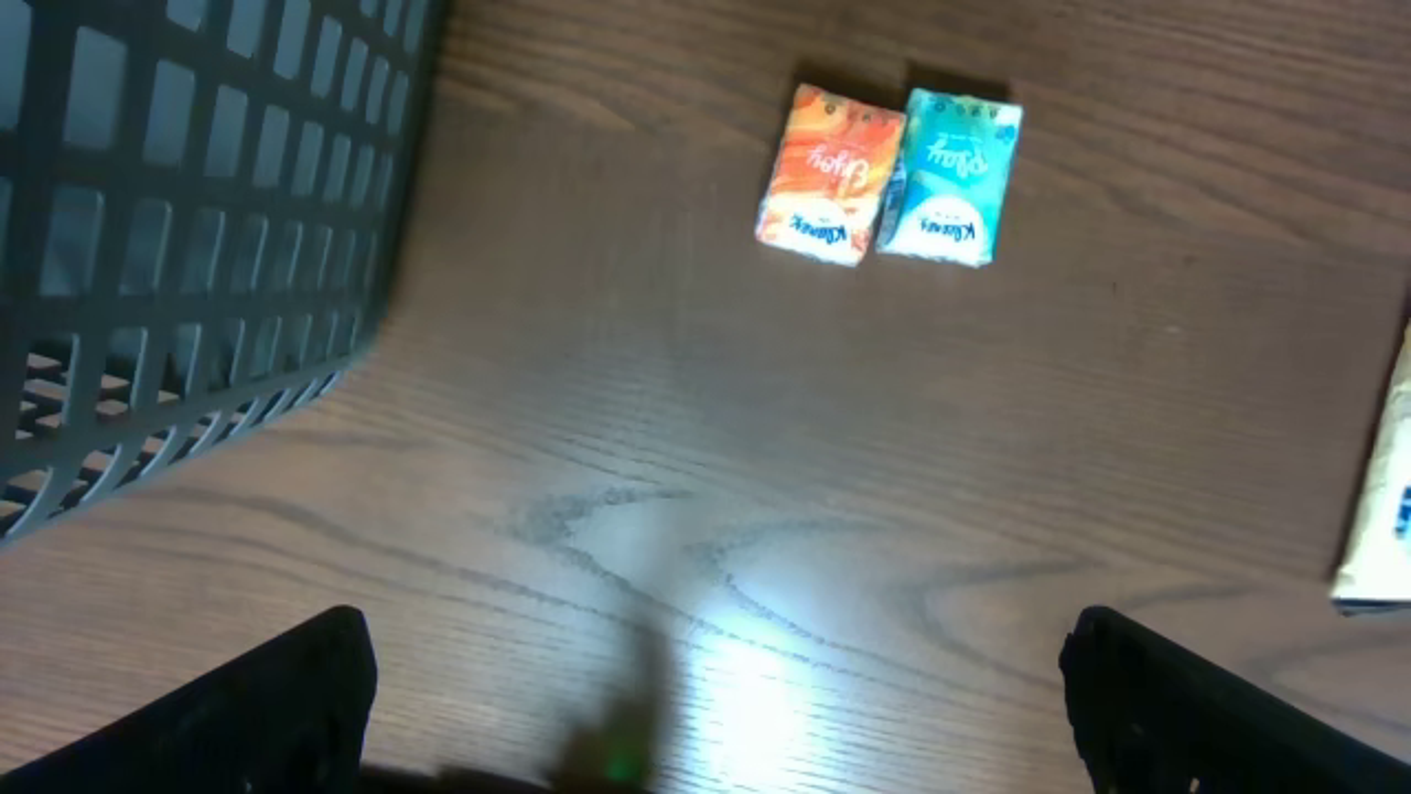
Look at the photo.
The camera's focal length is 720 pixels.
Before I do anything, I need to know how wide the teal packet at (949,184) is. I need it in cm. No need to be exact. 5 cm.
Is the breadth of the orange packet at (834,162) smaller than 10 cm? Yes.
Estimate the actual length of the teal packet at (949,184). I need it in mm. 73 mm.
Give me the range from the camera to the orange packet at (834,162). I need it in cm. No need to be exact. 33 cm.
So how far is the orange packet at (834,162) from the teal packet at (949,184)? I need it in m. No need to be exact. 0.05 m.
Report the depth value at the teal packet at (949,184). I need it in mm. 325 mm.
